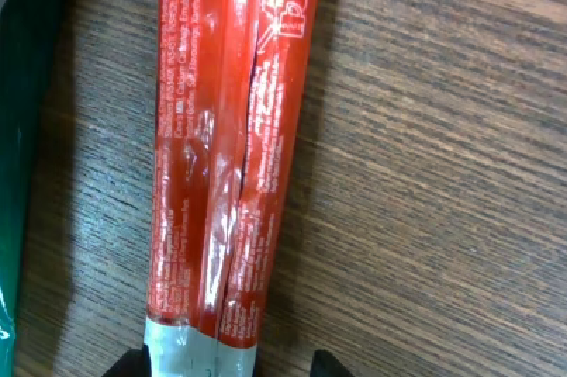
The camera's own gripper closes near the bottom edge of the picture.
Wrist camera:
Only counting the approach direction, the red stick packet at pixel (221,163) is forward of the fingertip plane by 9 mm.
The planar move that aligns the end effector with the red stick packet at pixel (221,163) is 1 mm to the left and 42 mm up.
